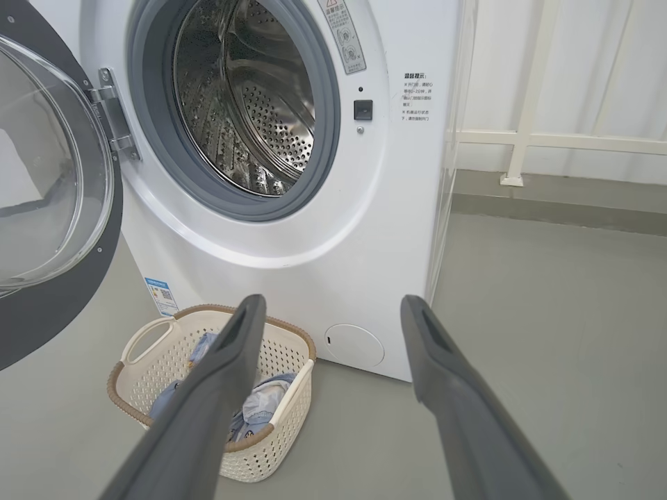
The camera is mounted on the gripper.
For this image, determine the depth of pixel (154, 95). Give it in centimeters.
Roughly 50.8 centimeters from the viewpoint.

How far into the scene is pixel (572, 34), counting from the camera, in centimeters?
Roughly 96.2 centimeters.

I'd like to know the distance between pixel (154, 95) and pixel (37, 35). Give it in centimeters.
I'd say 15.3 centimeters.

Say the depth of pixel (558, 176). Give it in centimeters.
I'd say 123.9 centimeters.

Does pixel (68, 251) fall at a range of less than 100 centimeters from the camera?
Yes

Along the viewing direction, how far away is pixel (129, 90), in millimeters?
I'd estimate 492 millimeters.

